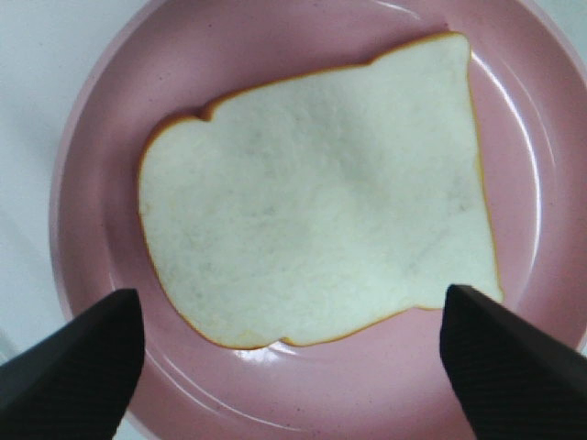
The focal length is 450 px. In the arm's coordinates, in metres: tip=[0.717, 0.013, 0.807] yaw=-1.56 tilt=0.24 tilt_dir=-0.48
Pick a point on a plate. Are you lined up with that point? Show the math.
Plate: at (376, 384)
Where the gripper would land: (274, 265)
Offset right in the picture ≈ 0.048 m
Offset up in the picture ≈ -0.062 m
Picture right, in the arm's axes = (cos(yaw), sin(yaw)) = (cos(-1.56), sin(-1.56)) = (0.011, -1.000)
Picture up, in the arm's axes = (-sin(yaw), cos(yaw)) = (1.000, 0.011)
Move = offset right × picture right + offset up × picture up = 0.048 × (0.011, -1.000) + (-0.062) × (1.000, 0.011) = (-0.061, -0.049) m
Target = tip + move = (0.717, 0.013) + (-0.061, -0.049) = (0.656, -0.036) m
Length of the move = √((-0.061)² + (-0.049)²) = 0.078 m
Lined up (within 0.02 m)? 0.078 ≥ 0.02, so no
